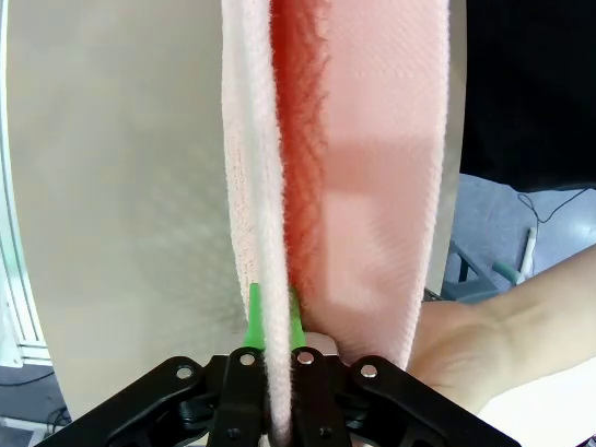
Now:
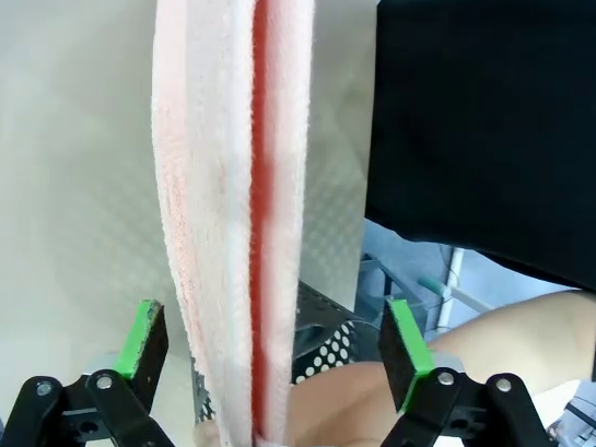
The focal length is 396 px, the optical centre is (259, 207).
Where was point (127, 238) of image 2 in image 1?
[208, 217]
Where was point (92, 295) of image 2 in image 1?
[169, 276]
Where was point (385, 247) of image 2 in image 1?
[461, 231]
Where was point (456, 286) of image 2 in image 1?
[529, 274]
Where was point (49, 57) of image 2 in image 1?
[123, 27]
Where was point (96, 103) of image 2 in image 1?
[176, 74]
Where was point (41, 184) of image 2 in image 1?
[116, 160]
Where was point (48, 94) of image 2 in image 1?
[123, 66]
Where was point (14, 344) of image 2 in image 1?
[84, 326]
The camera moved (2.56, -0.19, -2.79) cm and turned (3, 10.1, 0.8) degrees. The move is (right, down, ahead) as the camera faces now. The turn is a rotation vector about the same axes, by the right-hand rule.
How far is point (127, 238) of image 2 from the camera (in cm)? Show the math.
Match in image 1: (208, 217)
Lens distortion: small
With the camera's turn undone = (208, 217) rotated by (-3, -10.1, -0.8) degrees = (135, 240)
Shift in x = 135 - 127 = 8 px, too small to triangulate
Depth by eye ≈ 49.2 cm
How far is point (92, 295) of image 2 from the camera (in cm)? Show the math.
Match in image 1: (169, 276)
Lens distortion: too large to triangulate
Depth by eye ≈ 49.2 cm
